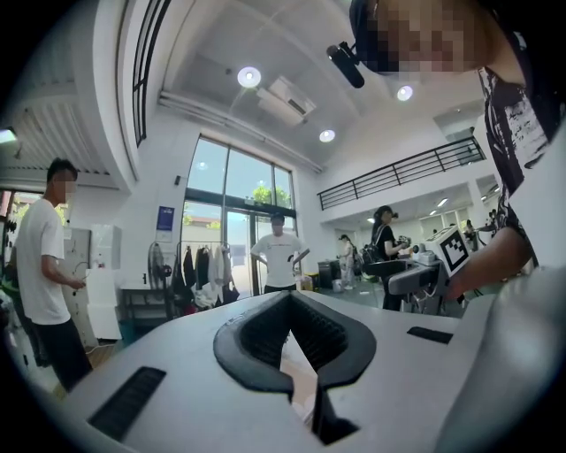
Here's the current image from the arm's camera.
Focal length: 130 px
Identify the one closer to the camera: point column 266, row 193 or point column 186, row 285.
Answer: point column 186, row 285
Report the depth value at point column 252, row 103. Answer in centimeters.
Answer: approximately 339 cm
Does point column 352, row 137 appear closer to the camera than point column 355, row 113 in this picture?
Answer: no
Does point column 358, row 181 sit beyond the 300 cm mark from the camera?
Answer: yes
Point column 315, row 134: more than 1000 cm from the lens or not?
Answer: no
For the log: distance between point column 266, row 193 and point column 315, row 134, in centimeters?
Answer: approximately 346 cm
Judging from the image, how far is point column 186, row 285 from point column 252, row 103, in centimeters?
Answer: approximately 530 cm
